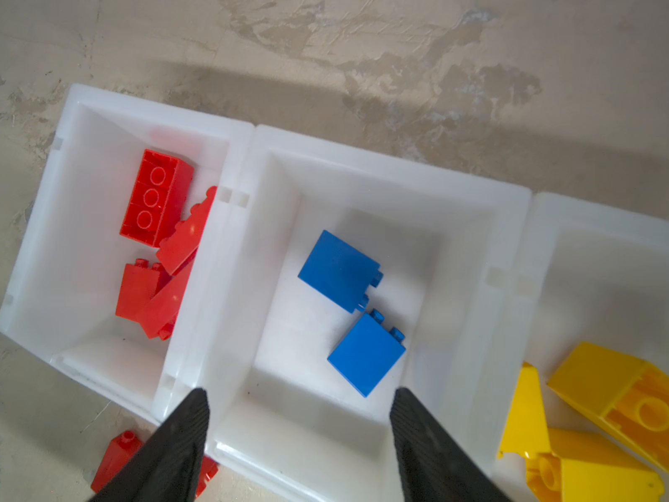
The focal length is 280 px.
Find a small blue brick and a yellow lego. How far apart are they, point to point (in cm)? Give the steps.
Small blue brick: pixel (364, 356), depth ≈ 17.7 cm
Yellow lego: pixel (612, 385), depth ≈ 13.1 cm
Offset across the image ≈ 10.5 cm
Depth offset = 17.7 − 13.1 = 4.6 cm
Total distance = √(offset across the image² + depth offset²) = √(10.5² + 4.6²) = 11.5 cm
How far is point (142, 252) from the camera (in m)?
0.236
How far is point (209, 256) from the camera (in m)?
0.138
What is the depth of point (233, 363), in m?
0.172
